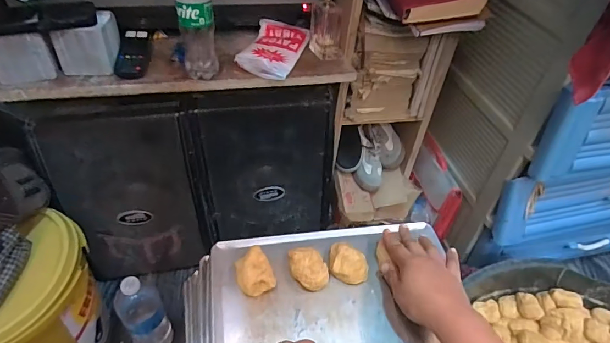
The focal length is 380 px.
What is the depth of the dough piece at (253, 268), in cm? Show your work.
Endpoints: (249, 248), (270, 290)
Real size ≈ 6.1 cm
Size in the image = √((270 − 249)² + (290 − 248)²) = 47 px
Distance = focal length × real size ÷ size in the image = 380 × 6.1 ÷ 47 = 49.3 cm
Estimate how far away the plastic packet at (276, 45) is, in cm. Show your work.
Endpoints: (287, 24), (255, 75)
Real size ≈ 11.4 cm
Size in the image = √((287 − 255)² + (75 − 24)²) = 60 px
Distance = focal length × real size ÷ size in the image = 380 × 11.4 ÷ 60 = 72.2 cm
